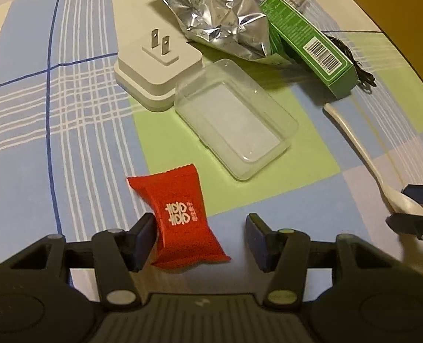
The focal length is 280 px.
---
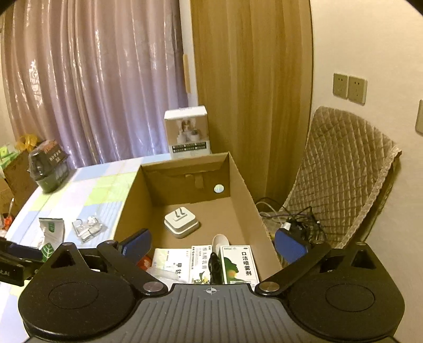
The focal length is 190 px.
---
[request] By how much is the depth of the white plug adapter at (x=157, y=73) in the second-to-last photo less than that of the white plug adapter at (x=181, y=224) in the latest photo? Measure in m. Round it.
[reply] 0.21 m.
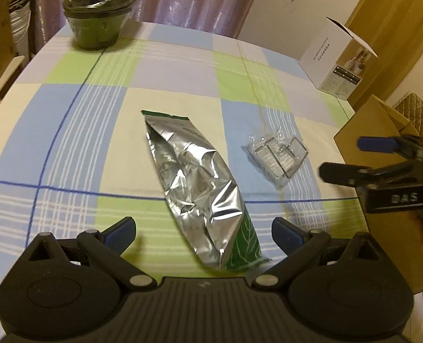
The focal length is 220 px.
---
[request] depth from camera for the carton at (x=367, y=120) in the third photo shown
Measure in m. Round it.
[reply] Approx. 0.30 m.
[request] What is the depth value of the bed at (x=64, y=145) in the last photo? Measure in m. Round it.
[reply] Approx. 0.21 m.
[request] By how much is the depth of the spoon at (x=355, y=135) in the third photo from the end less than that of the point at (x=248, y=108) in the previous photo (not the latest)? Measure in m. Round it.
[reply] 0.51 m.
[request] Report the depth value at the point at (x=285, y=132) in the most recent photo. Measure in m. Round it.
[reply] Approx. 0.34 m.
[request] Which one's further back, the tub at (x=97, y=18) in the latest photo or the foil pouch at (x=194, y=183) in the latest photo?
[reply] The tub.
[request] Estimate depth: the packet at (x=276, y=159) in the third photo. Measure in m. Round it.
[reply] Approx. 0.27 m.
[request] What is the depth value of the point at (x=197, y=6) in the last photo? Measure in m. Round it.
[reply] Approx. 1.05 m.
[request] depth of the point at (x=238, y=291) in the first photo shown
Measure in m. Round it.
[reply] Approx. 0.17 m.
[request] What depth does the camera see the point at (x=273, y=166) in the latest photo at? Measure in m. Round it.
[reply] Approx. 0.27 m.
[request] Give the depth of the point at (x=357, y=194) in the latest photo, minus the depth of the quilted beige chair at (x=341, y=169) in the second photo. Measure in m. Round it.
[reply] -0.25 m.
